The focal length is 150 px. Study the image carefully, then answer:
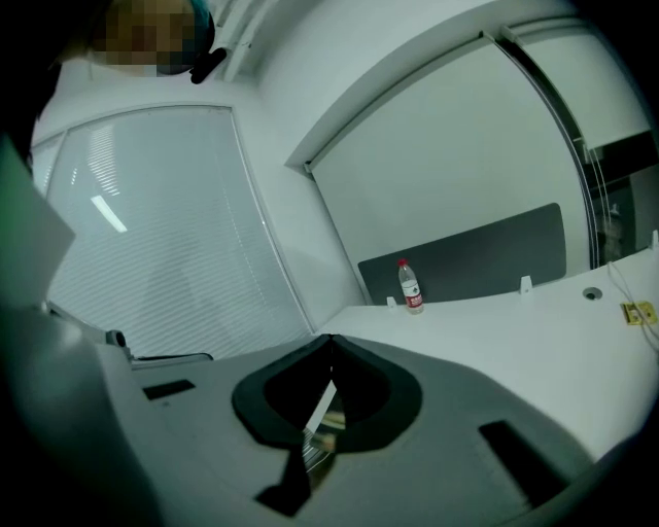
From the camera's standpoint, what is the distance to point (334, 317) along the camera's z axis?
2.813ft

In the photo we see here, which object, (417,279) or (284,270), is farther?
(284,270)

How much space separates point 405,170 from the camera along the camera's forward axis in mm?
606

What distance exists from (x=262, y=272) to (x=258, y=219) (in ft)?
0.928

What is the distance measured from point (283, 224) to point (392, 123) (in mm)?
758

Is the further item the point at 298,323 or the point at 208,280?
the point at 298,323

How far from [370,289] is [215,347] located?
74.4 cm

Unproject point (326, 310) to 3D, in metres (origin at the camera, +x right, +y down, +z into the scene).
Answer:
(-0.019, 0.298, 0.867)

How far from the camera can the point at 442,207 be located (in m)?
0.553

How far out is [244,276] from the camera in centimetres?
66.4

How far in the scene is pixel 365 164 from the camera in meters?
0.725

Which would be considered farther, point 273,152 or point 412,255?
point 273,152

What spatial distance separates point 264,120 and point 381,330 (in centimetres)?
154.7

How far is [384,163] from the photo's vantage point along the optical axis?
657mm

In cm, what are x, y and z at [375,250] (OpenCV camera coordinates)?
(25.4, -4.7, 85.2)

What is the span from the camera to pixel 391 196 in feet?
2.266

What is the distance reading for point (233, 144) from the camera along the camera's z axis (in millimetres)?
745

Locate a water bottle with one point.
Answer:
(411, 286)
